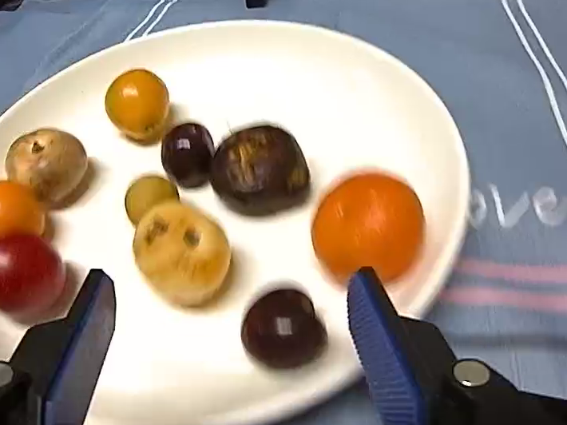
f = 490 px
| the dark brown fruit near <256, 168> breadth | 42 mm |
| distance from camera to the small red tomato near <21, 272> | 176 mm |
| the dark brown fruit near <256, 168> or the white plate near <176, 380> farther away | the dark brown fruit |
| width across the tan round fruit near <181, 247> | 40 mm |
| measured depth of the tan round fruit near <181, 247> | 179 mm |
